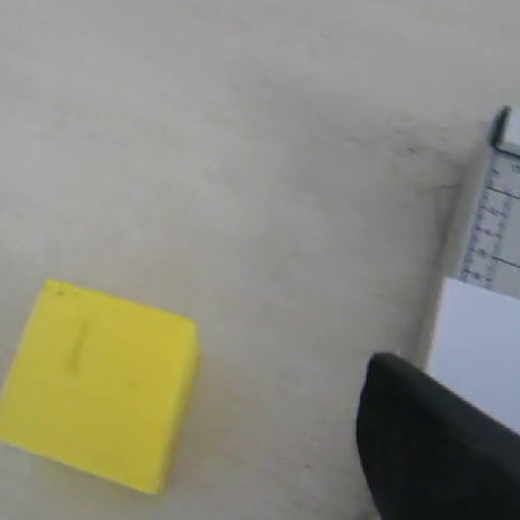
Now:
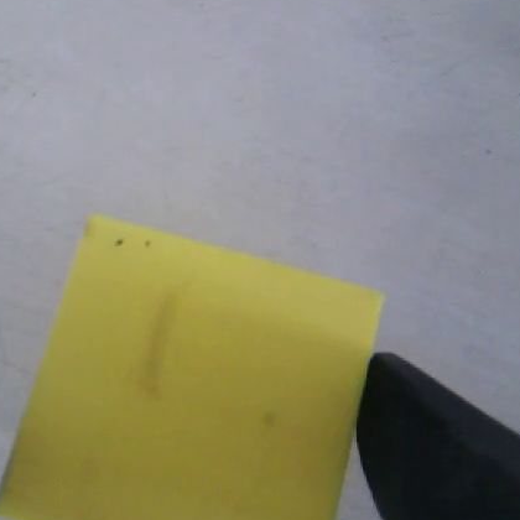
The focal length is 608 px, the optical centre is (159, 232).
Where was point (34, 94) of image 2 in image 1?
[21, 215]
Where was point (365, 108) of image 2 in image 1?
[228, 227]
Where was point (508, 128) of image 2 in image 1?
[313, 241]
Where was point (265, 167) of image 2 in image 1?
[165, 263]
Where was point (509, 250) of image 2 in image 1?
[312, 316]
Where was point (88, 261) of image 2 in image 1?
[43, 304]
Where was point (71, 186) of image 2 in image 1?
[41, 273]
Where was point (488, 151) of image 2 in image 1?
[301, 255]
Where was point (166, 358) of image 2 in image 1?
[82, 355]
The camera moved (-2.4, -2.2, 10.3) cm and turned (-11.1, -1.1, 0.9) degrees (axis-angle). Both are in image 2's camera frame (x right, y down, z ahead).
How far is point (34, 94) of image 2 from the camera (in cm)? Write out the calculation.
Match in image 1: (21, 215)
Lens distortion: small
Corrected for the turn = (21, 215) rotated by (11.1, 1.1, -0.9) degrees = (29, 97)
Parallax in x = 29 - 34 = -5 px, too small to triangulate
Estimated depth ≈ 19.4 cm
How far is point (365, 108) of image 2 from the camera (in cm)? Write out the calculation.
Match in image 1: (228, 227)
Lens distortion: small
Corrected for the turn = (228, 227) rotated by (11.1, 1.1, -0.9) degrees = (240, 106)
Parallax in x = 240 - 365 = -125 px
Pixels from centre = 240 - 159 = 81 px
Depth = (focal length * move right - pixels from centre * move ahead) / parallax = (608 * (-2.4) - 81 * 10.3) / (-125) = (-1459.2 - 834.3) / (-125) = -2293.5 / (-125) = 18.3 cm
